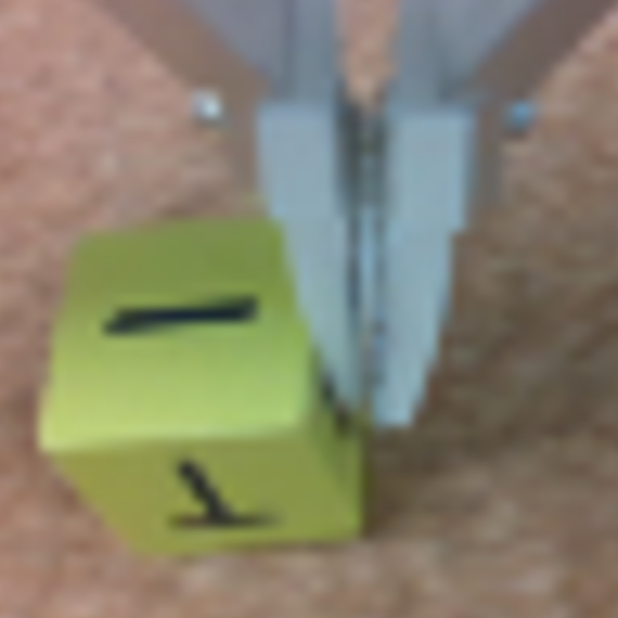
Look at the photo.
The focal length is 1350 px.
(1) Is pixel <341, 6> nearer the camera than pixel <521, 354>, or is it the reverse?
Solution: Pixel <521, 354>
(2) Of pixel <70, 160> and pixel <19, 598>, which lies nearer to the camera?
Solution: Pixel <19, 598>
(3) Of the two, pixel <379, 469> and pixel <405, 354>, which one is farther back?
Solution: Pixel <405, 354>
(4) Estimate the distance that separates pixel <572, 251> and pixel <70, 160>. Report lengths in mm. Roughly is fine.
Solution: About 91 mm
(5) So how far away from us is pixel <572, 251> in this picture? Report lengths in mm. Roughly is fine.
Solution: About 212 mm
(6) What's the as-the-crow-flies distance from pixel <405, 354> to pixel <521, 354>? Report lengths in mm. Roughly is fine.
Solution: About 34 mm
